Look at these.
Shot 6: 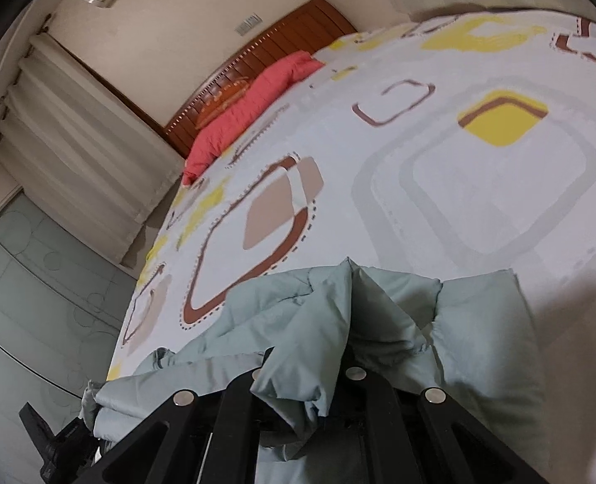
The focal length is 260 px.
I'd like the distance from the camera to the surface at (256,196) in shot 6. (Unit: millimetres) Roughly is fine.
406
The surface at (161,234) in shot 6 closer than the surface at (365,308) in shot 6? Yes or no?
No
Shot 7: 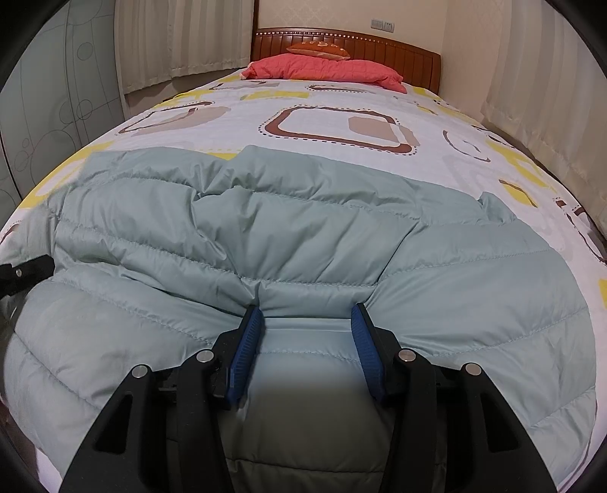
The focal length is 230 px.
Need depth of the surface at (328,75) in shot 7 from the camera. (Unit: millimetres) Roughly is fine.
918
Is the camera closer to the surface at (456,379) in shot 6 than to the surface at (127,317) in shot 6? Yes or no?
Yes
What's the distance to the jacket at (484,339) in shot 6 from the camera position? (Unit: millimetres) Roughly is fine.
81
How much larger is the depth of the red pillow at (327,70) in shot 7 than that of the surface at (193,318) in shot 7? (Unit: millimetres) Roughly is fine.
823
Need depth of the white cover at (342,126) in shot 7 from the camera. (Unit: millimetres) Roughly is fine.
355
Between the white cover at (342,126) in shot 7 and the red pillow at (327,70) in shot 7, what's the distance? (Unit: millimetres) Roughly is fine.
930
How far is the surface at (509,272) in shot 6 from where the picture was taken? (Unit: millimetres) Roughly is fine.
94
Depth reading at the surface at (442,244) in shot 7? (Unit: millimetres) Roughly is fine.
121
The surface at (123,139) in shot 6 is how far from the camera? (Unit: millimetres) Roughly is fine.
1416
